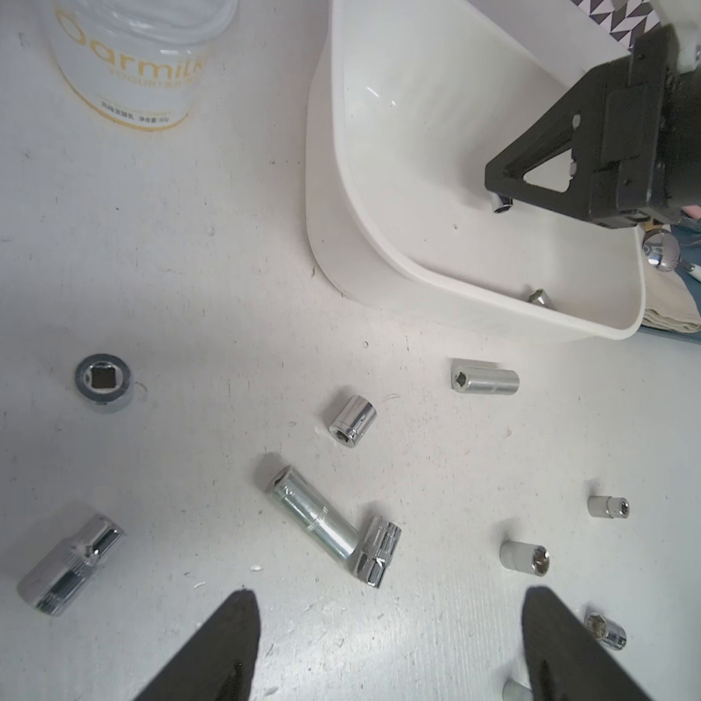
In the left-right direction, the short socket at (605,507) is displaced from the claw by 18.8 cm right.
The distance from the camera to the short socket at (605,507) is 30.4 cm.
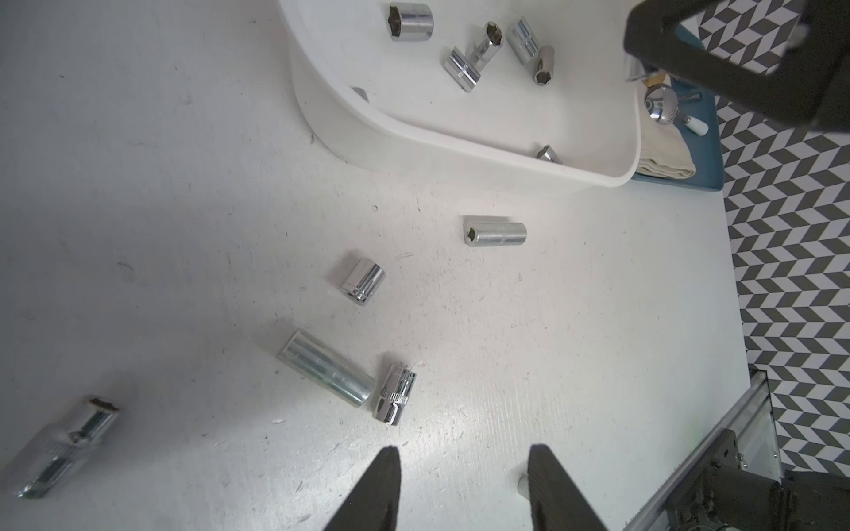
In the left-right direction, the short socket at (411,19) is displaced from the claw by 2.1 cm left.
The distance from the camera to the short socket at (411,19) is 19.7 cm.
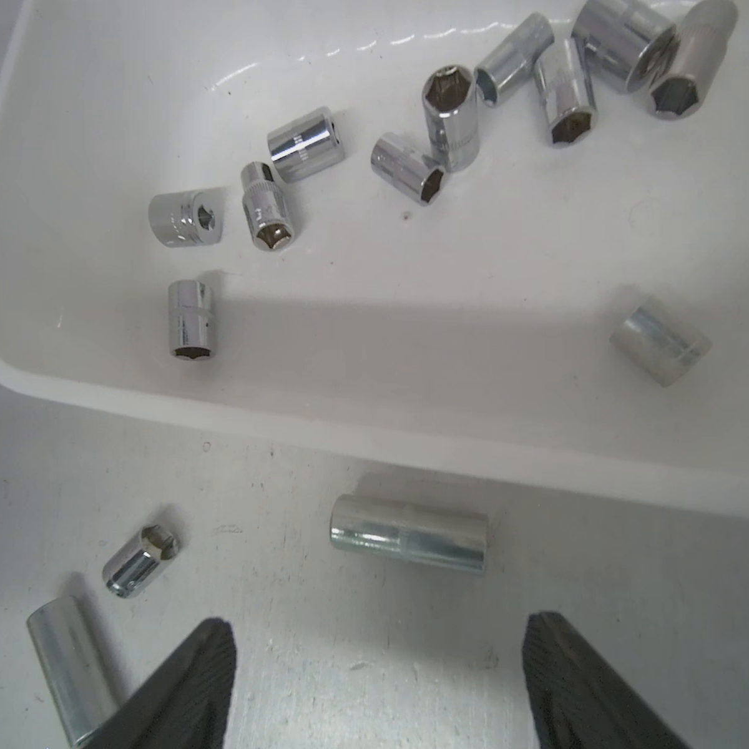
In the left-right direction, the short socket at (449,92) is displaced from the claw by 2.9 cm right.
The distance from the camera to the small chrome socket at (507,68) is 14.3 cm.
